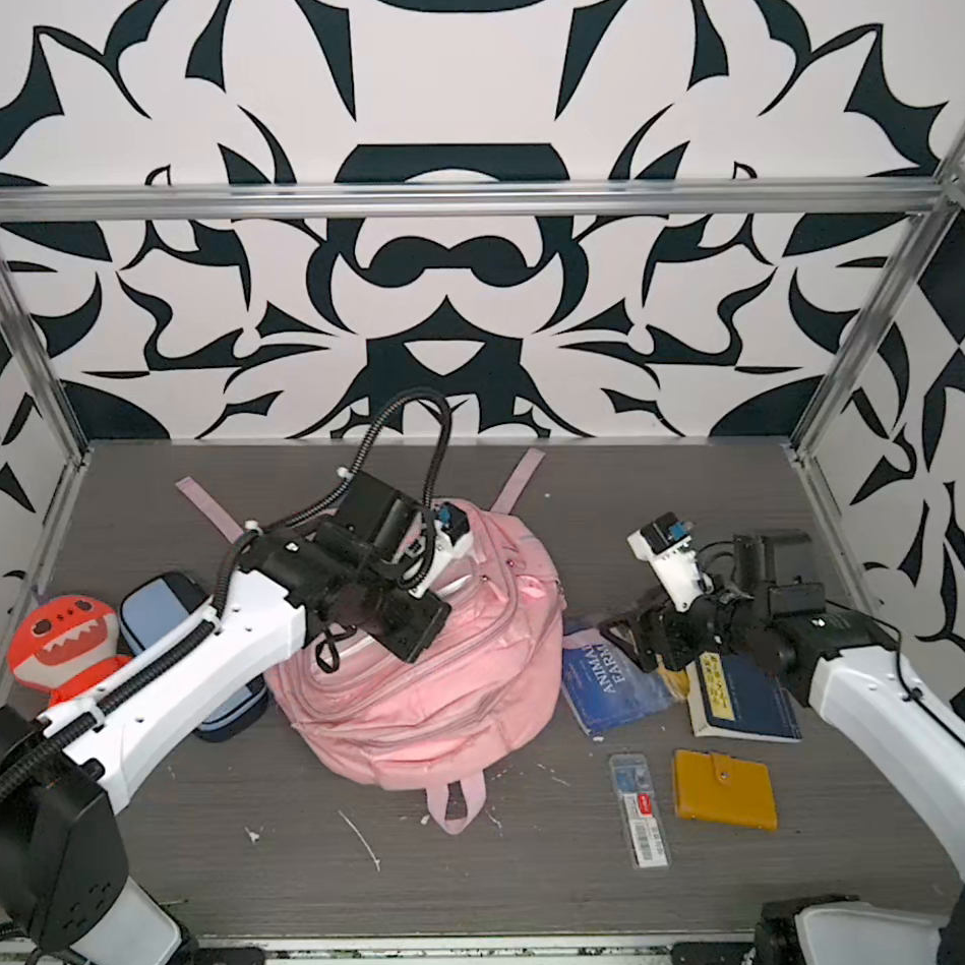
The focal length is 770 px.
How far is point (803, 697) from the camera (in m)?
0.61
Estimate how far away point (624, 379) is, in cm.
120.4
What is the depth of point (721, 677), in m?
0.94
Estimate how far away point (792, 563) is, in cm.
66.5
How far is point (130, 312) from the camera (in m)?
1.10
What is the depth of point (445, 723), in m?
0.76
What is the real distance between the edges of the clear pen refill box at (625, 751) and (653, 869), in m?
0.13
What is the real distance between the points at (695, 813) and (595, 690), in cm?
17.6
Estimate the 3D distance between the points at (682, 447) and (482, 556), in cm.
50.7
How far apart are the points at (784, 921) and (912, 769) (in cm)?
24.9
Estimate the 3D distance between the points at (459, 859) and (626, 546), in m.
0.39
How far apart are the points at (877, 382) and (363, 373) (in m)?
0.75
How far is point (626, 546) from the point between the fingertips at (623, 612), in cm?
10.4
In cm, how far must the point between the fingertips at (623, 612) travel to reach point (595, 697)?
14.3
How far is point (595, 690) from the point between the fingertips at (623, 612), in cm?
14.4
